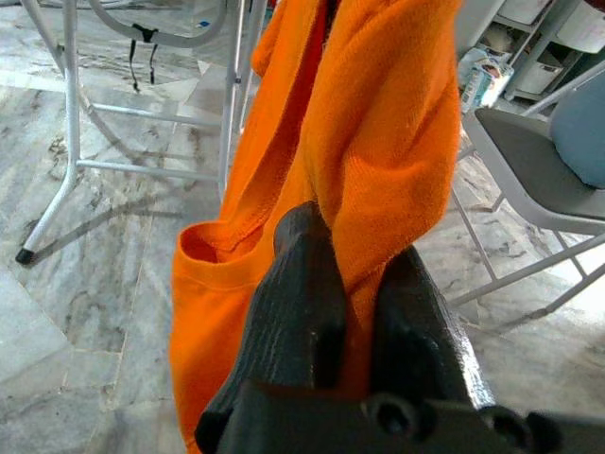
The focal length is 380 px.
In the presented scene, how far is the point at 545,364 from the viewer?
3.489 ft

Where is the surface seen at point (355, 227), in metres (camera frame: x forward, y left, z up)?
(0.062, -0.009, -0.001)

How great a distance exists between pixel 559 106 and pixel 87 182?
1268 mm

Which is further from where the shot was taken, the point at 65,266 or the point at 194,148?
the point at 194,148

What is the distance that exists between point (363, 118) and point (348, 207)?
1.5 cm

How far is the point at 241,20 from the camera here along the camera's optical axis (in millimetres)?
814

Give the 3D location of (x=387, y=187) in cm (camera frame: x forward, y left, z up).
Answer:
(6.1, -1.4, 0.6)

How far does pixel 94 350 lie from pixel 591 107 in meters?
1.238

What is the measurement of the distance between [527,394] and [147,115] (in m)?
1.255

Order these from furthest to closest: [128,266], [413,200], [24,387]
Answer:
[128,266] > [24,387] > [413,200]

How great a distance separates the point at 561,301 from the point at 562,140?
49.6cm

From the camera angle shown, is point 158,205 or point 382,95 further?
point 158,205

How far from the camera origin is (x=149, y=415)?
734 mm

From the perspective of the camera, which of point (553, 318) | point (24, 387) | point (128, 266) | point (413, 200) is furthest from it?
point (553, 318)

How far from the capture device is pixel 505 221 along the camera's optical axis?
1397mm

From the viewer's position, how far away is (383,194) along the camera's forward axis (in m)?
0.061

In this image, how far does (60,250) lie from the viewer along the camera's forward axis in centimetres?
89.6

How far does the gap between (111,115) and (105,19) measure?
0.474 meters

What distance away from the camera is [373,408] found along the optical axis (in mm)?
63

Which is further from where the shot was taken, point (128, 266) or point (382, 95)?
point (128, 266)

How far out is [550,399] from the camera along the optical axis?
0.994 m

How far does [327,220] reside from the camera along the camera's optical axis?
0.224ft

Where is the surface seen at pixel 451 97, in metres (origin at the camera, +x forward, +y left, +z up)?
(0.065, -0.025, 0.021)
